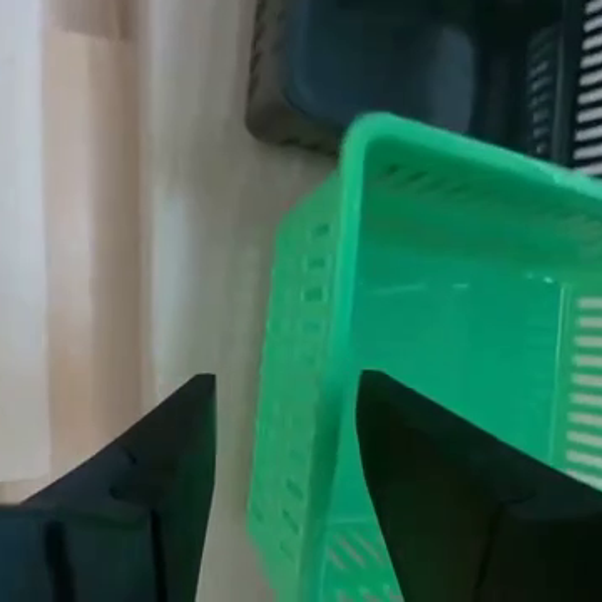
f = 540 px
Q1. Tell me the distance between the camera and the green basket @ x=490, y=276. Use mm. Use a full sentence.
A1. In camera coordinates, the green basket has a depth of 195mm.

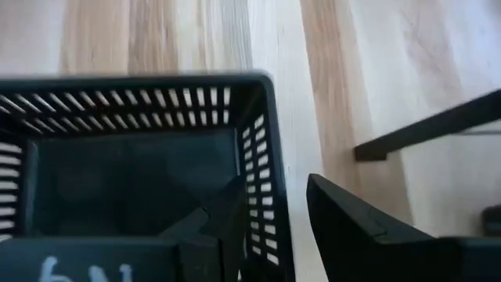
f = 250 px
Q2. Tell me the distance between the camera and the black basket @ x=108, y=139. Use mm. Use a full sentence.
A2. In camera coordinates, the black basket has a depth of 162mm.

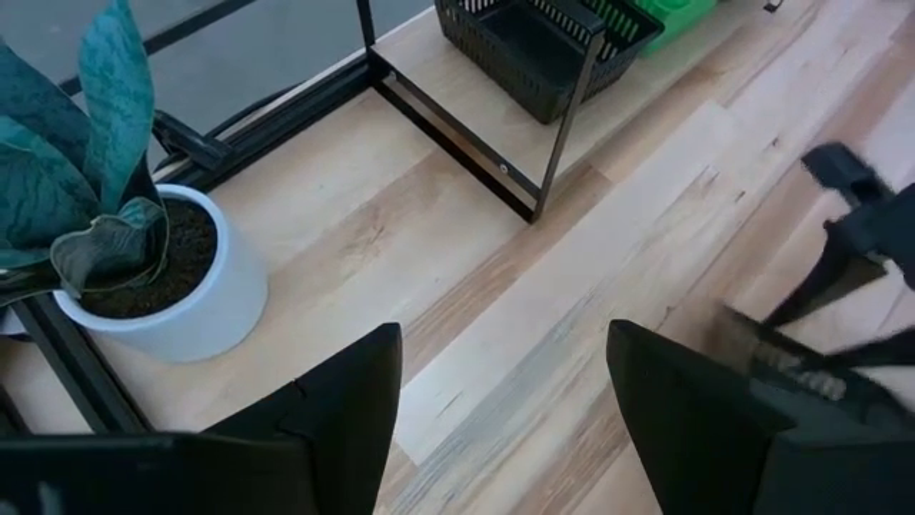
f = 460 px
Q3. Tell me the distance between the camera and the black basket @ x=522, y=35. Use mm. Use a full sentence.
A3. In camera coordinates, the black basket @ x=522, y=35 has a depth of 413mm.

